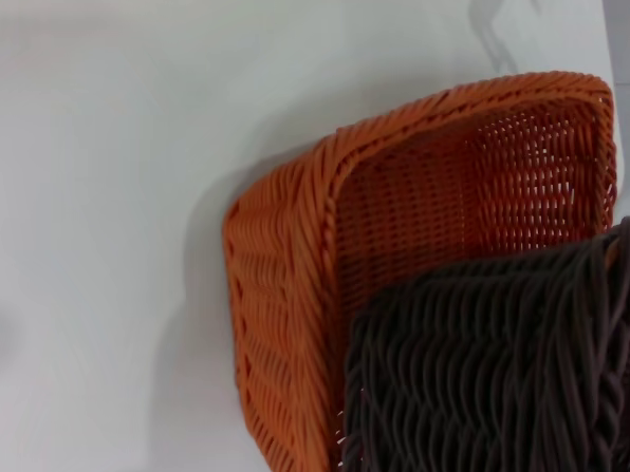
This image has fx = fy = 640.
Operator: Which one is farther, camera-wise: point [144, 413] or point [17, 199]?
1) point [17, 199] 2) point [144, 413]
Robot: 2)
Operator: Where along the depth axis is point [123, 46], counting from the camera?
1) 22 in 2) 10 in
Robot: 2)
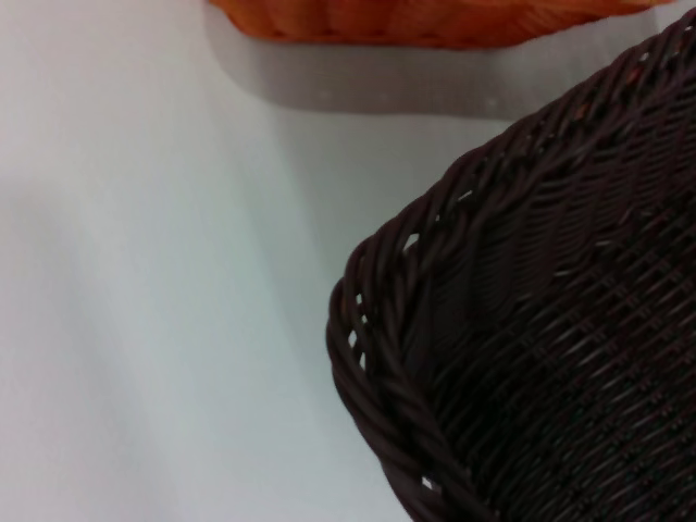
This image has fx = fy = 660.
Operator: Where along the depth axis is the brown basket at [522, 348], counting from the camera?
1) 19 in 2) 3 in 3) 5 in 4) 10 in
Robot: 4)
